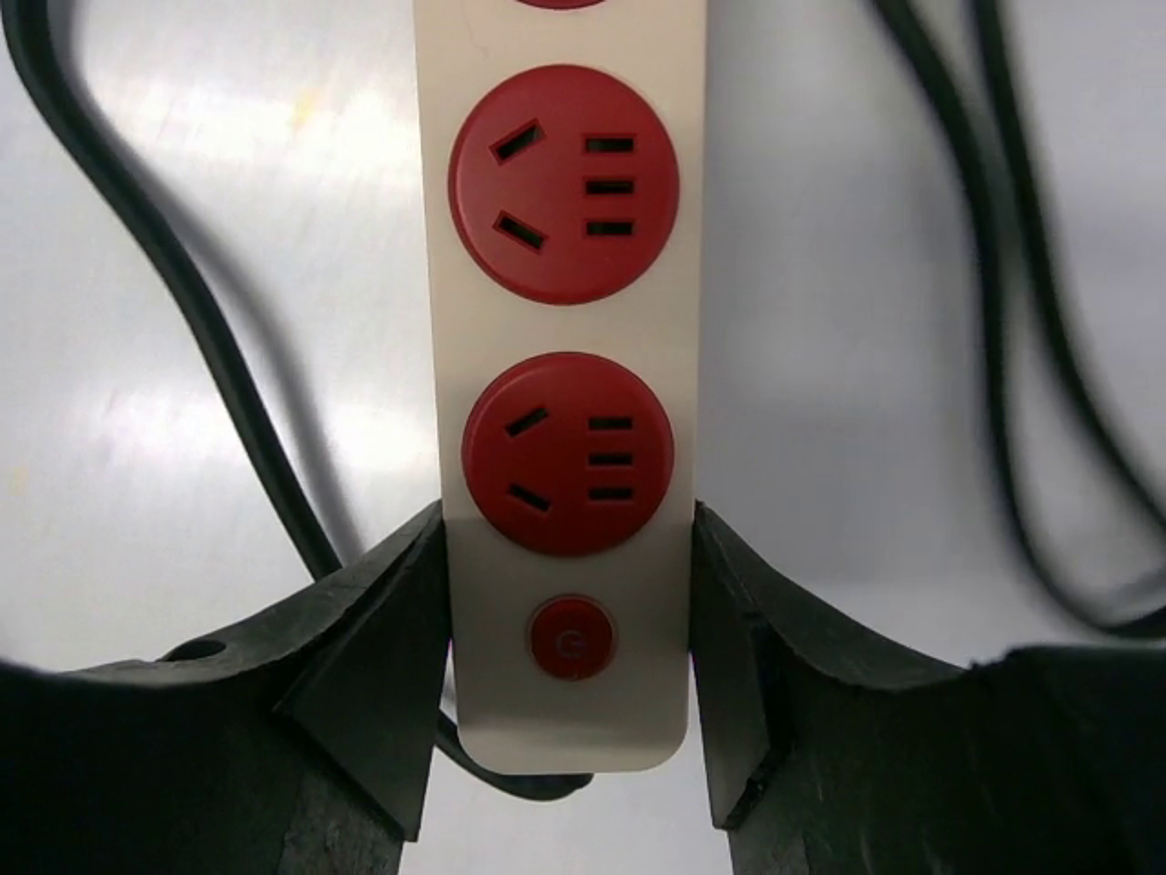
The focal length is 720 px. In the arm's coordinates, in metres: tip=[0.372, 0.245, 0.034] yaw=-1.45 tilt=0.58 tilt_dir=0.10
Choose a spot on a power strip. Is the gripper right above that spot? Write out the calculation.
Power strip: at (562, 183)
Spot straight below the gripper: (572, 522)
Offset right in the picture ≈ 0.000 m
Offset up in the picture ≈ 0.065 m
Picture right, in the arm's axes = (cos(yaw), sin(yaw)) = (cos(-1.45), sin(-1.45)) = (0.121, -0.993)
Picture up, in the arm's axes = (-sin(yaw), cos(yaw)) = (0.993, 0.121)
Move = offset right × picture right + offset up × picture up = 0.000 × (0.121, -0.993) + 0.065 × (0.993, 0.121) = (0.065, 0.008) m
Goal = tip + move = (0.372, 0.245) + (0.065, 0.008) = (0.437, 0.253) m
Length of the move = √(0.065² + 0.008²) = 0.065 m
Lined up (within 0.02 m)? 0.065 ≥ 0.02, so no
